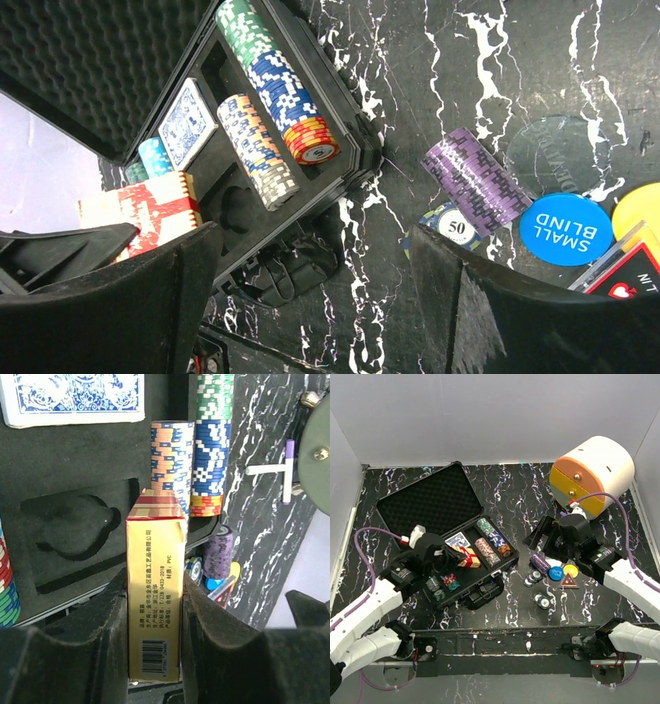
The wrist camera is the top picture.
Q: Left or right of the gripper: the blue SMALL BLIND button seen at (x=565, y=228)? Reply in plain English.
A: Going by the photo, right.
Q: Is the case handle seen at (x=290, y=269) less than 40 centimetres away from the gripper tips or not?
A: yes
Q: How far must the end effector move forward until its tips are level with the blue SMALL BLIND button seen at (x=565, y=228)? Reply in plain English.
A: 3.4 centimetres more.
